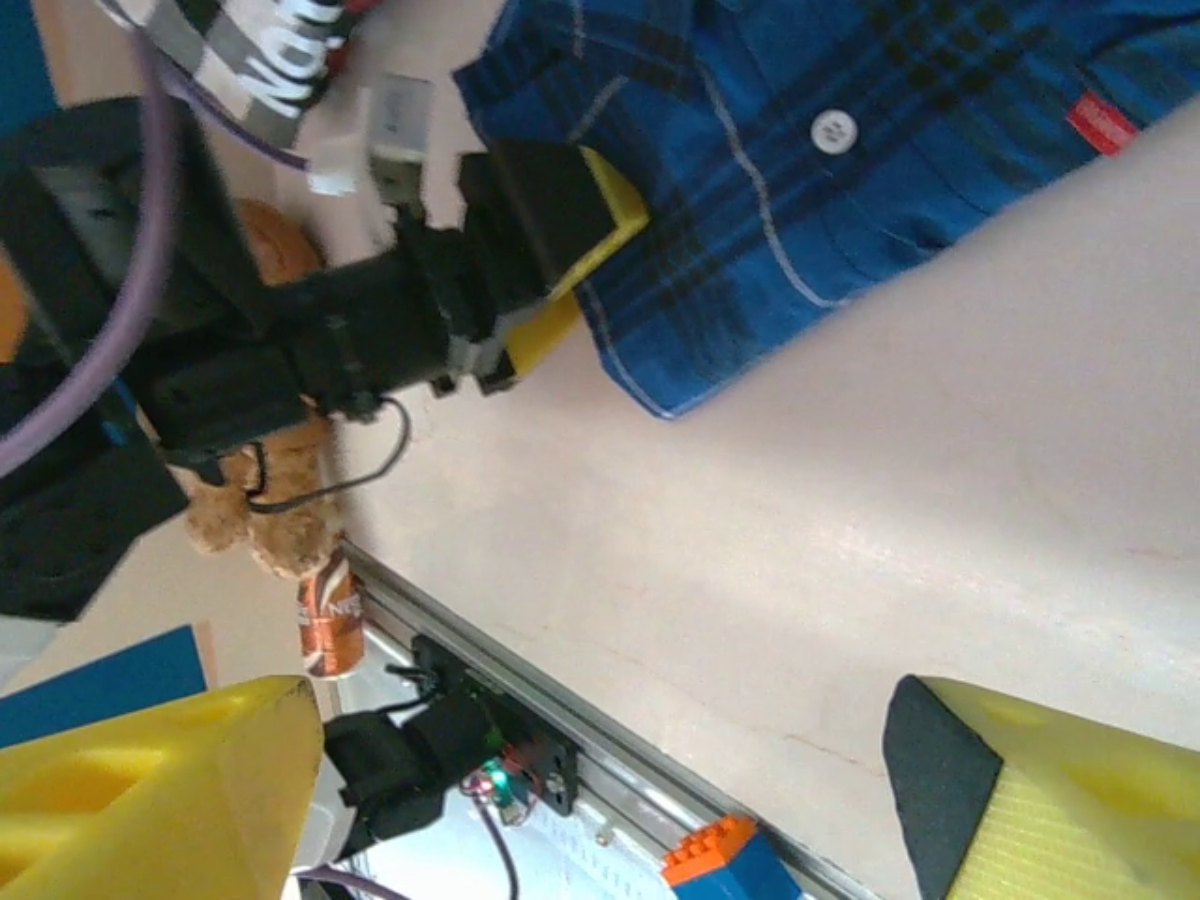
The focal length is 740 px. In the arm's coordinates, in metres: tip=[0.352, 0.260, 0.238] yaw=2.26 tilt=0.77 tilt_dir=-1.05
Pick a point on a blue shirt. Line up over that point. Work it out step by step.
Blue shirt: pixel (824, 169)
Going straight down, the gripper lands at: (1064, 388)
Error right in the picture: about -0.077 m
Error up in the picture: about 0.069 m
Picture right, in the arm's axes = (cos(yaw), sin(yaw)) = (cos(2.26), sin(2.26)) = (-0.636, 0.772)
Picture up, in the arm's axes = (-sin(yaw), cos(yaw)) = (-0.772, -0.636)
Move = error right * picture right + error up * picture up = -0.077 * (-0.636, 0.772) + 0.069 * (-0.772, -0.636) = (-0.004, -0.103) m
New position = tip + move = (0.352, 0.260) + (-0.004, -0.103) = (0.348, 0.157) m
Distance to move = sqrt((-0.004)^2 + (-0.103)^2) = 0.103 m
Lined up before the move (within 0.02 m)? 0.103 >= 0.02, so no
